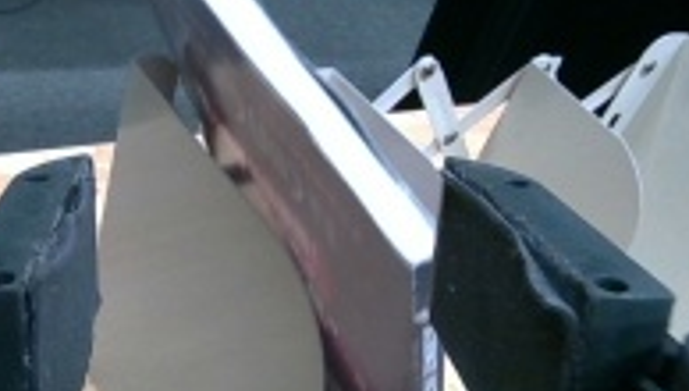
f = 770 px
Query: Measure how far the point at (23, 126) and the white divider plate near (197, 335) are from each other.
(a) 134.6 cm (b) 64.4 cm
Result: a
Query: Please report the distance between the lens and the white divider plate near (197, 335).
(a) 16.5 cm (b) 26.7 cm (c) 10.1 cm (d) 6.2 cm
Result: b
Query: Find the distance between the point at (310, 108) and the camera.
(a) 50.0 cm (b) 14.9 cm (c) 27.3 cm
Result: b
